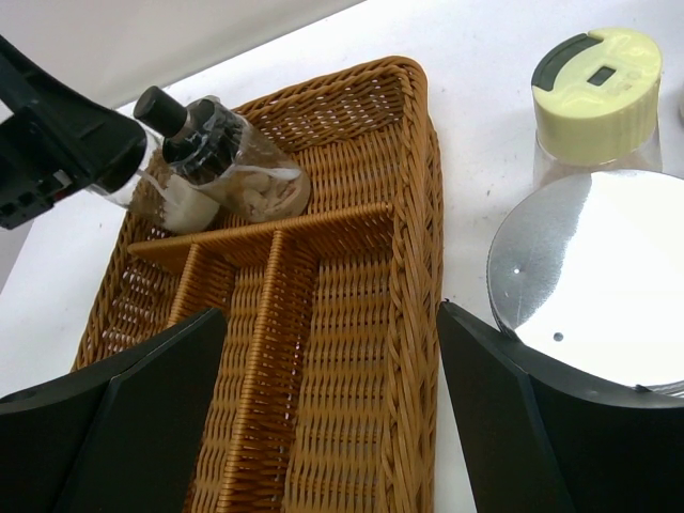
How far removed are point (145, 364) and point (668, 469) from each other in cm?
9.2

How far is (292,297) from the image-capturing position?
29.2cm

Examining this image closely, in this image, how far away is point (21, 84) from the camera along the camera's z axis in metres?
0.221

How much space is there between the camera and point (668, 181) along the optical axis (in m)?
0.101

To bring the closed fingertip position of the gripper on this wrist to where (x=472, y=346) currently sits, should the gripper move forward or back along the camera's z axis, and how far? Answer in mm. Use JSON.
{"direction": "back", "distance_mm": 40}

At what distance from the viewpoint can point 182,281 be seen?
0.318 meters

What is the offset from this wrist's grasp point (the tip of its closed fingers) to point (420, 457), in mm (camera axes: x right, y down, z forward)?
(44, 82, 64)

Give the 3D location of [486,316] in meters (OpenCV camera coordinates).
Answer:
(0.088, 0.035, 0.258)

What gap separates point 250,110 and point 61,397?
13.16 inches

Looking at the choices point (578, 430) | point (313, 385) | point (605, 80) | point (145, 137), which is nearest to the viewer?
point (578, 430)

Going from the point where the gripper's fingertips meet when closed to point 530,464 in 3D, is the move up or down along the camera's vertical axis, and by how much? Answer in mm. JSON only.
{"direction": "down", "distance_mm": 18}

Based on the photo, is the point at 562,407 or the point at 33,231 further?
the point at 33,231

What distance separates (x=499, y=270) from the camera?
113 millimetres

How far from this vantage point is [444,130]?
33.0cm

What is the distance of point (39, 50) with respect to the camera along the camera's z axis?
0.632 metres

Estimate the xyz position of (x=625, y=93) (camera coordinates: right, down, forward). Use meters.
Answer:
(0.108, -0.064, 0.159)

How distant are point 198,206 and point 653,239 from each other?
1.104 feet

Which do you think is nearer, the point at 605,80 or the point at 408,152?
the point at 605,80

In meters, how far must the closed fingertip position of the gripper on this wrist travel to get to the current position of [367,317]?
0.142

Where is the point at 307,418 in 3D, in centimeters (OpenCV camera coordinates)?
(-2.4, 10.5, 27.8)

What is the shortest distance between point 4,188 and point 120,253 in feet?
0.479

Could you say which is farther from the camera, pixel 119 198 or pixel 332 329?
pixel 119 198

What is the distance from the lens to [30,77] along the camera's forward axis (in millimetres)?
231

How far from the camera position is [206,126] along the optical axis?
27.5 centimetres

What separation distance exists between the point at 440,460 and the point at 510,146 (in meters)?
0.212

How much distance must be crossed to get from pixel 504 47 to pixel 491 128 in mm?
79

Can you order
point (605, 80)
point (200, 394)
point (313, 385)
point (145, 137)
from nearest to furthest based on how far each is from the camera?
point (200, 394) → point (605, 80) → point (313, 385) → point (145, 137)
